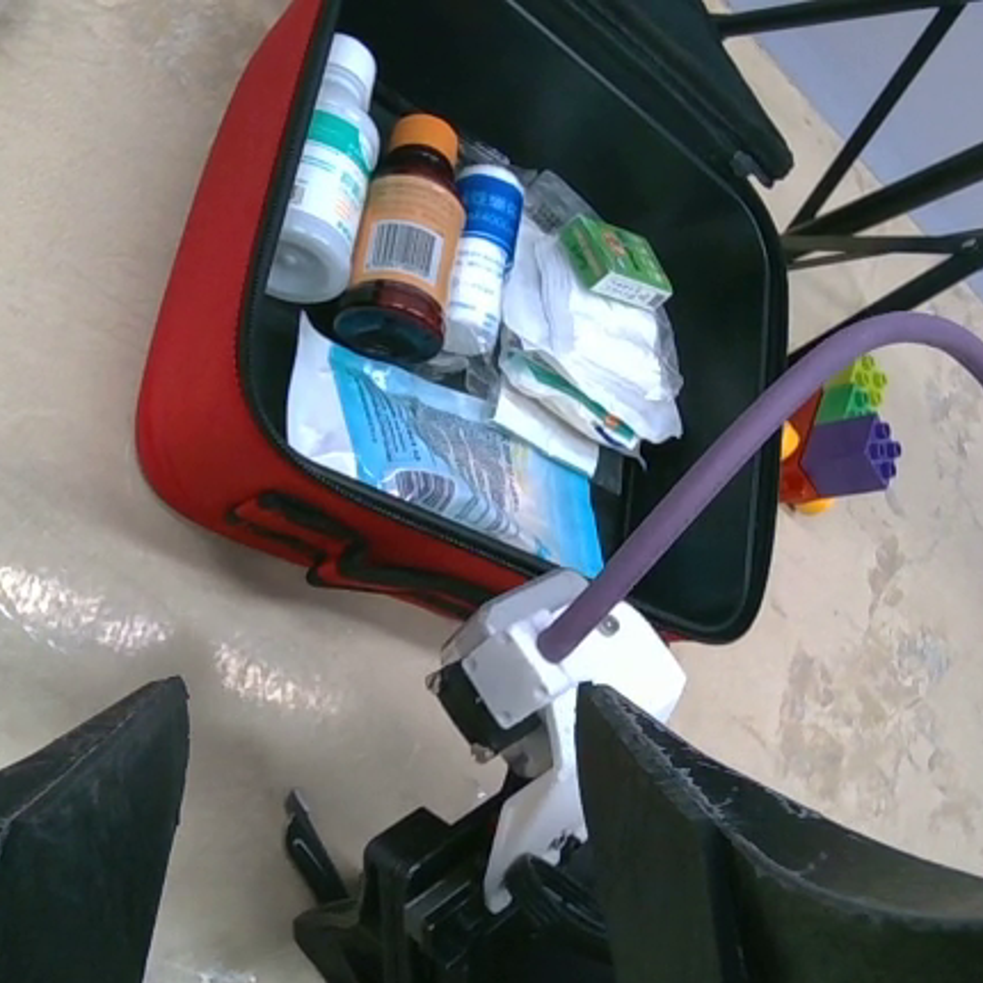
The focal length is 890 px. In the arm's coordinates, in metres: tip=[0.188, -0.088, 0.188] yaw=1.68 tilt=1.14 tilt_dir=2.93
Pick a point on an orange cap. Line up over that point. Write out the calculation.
Orange cap: at (430, 131)
Where the gripper would land: (83, 714)
Gap right in the image ≈ 0.107 m
Gap up in the image ≈ 0.235 m
Image right, in the arm's axes = (cos(yaw), sin(yaw)) = (cos(1.68), sin(1.68)) = (-0.109, 0.994)
Image up, in the arm's axes = (-sin(yaw), cos(yaw)) = (-0.994, -0.109)
Move = gap right × image right + gap up × image up = 0.107 × (-0.109, 0.994) + 0.235 × (-0.994, -0.109) = (-0.245, 0.081) m
Goal = tip + move = (0.188, -0.088) + (-0.245, 0.081) = (-0.057, -0.007) m
Distance to move = √((-0.245)² + 0.081²) = 0.258 m
Lined up before moving (within 0.02 m)? 0.258 ≥ 0.02, so no
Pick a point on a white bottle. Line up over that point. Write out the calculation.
White bottle: at (339, 154)
Where the gripper would land: (83, 714)
Gap right in the image ≈ 0.059 m
Gap up in the image ≈ 0.199 m
Image right, in the arm's axes = (cos(yaw), sin(yaw)) = (cos(1.68), sin(1.68)) = (-0.109, 0.994)
Image up, in the arm's axes = (-sin(yaw), cos(yaw)) = (-0.994, -0.109)
Move = gap right × image right + gap up × image up = 0.059 × (-0.109, 0.994) + 0.199 × (-0.994, -0.109) = (-0.204, 0.037) m
Goal = tip + move = (0.188, -0.088) + (-0.204, 0.037) = (-0.016, -0.051) m
Distance to move = √((-0.204)² + 0.037²) = 0.207 m
Lined up before moving (within 0.02 m)? 0.207 ≥ 0.02, so no
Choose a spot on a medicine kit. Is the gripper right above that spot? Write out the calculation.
Medicine kit: at (547, 81)
Where the gripper would land: (83, 714)
Gap right in the image ≈ 0.151 m
Gap up in the image ≈ 0.264 m
Image right, in the arm's axes = (cos(yaw), sin(yaw)) = (cos(1.68), sin(1.68)) = (-0.109, 0.994)
Image up, in the arm's axes = (-sin(yaw), cos(yaw)) = (-0.994, -0.109)
Move = gap right × image right + gap up × image up = 0.151 × (-0.109, 0.994) + 0.264 × (-0.994, -0.109) = (-0.279, 0.121) m
Goal = tip + move = (0.188, -0.088) + (-0.279, 0.121) = (-0.091, 0.033) m
Distance to move = √((-0.279)² + 0.121²) = 0.304 m
Lined up (within 0.02 m)? 0.304 ≥ 0.02, so no
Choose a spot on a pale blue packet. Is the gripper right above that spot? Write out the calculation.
Pale blue packet: at (421, 440)
Where the gripper would land: (83, 714)
Gap right in the image ≈ 0.110 m
Gap up in the image ≈ 0.107 m
Image right, in the arm's axes = (cos(yaw), sin(yaw)) = (cos(1.68), sin(1.68)) = (-0.109, 0.994)
Image up, in the arm's axes = (-sin(yaw), cos(yaw)) = (-0.994, -0.109)
Move = gap right × image right + gap up × image up = 0.110 × (-0.109, 0.994) + 0.107 × (-0.994, -0.109) = (-0.118, 0.098) m
Goal = tip + move = (0.188, -0.088) + (-0.118, 0.098) = (0.070, 0.010) m
Distance to move = √((-0.118)² + 0.098²) = 0.153 m
Lined up (within 0.02 m)? 0.153 ≥ 0.02, so no
